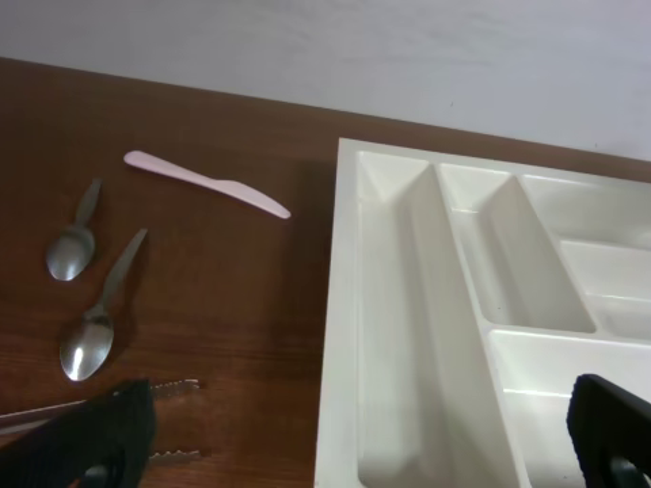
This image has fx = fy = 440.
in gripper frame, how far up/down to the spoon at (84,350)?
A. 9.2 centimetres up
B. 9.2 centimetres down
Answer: B
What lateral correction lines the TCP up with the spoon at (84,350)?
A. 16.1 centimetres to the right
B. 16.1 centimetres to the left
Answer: B
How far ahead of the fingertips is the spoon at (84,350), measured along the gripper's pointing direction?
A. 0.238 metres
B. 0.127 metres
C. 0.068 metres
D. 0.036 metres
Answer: B
